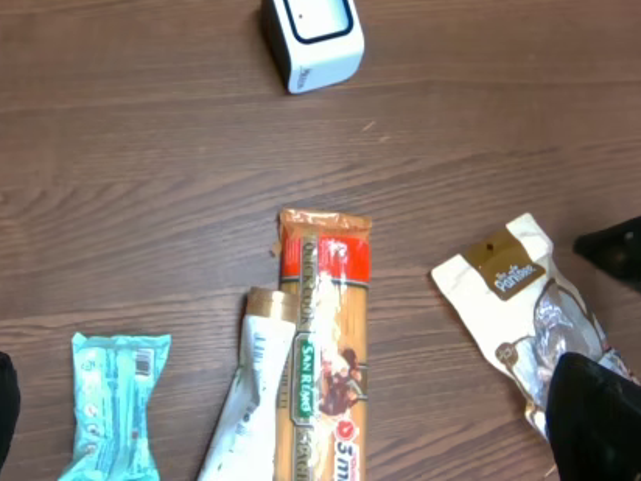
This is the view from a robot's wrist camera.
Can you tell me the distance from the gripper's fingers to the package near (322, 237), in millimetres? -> 411 millimetres
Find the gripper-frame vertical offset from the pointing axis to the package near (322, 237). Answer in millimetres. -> down: 180 millimetres
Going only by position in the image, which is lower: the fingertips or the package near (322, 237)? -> the fingertips
